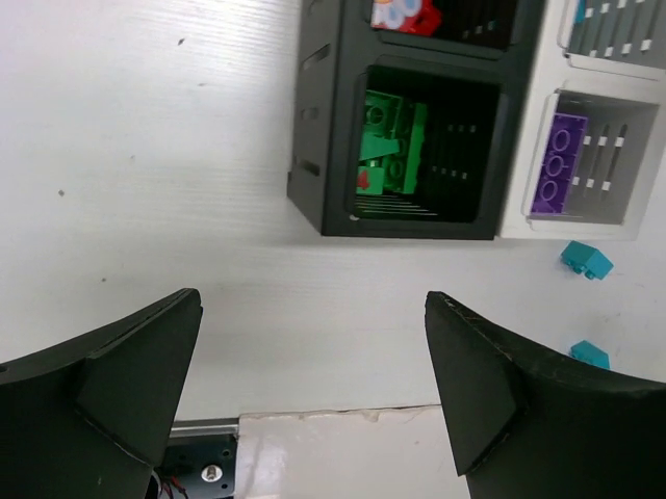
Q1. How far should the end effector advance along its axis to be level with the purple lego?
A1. roughly 142 millimetres

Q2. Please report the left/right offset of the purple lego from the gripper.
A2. right: 158 millimetres

